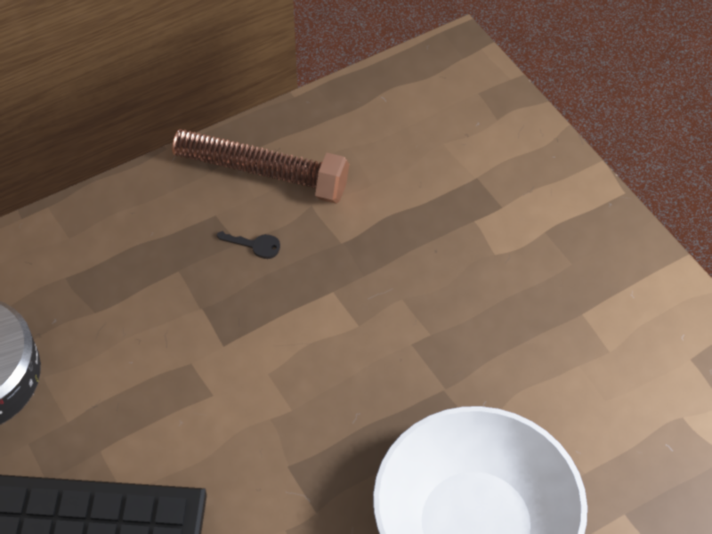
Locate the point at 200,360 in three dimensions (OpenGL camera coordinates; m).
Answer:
(-0.100, -0.061, -0.805)

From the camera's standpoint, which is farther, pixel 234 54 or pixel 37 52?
pixel 234 54

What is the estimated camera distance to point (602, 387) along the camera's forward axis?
795mm

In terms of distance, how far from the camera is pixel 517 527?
736 mm

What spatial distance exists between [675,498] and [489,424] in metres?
0.121

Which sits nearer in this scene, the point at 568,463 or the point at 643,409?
the point at 568,463

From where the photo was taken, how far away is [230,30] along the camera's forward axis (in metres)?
1.339

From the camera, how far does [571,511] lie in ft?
2.360

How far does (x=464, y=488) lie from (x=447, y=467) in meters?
0.016

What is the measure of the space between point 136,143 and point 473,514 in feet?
2.551

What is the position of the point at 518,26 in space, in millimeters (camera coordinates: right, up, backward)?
(289, 428, -2211)

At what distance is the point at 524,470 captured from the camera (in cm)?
74.9

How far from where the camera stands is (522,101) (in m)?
0.934

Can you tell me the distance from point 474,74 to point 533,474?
1.115 ft

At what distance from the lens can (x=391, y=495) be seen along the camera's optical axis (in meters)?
0.729

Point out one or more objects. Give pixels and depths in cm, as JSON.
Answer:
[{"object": "key", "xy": [257, 244], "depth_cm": 85.4}]

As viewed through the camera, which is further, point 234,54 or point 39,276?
point 234,54

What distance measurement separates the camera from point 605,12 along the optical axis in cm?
223.3
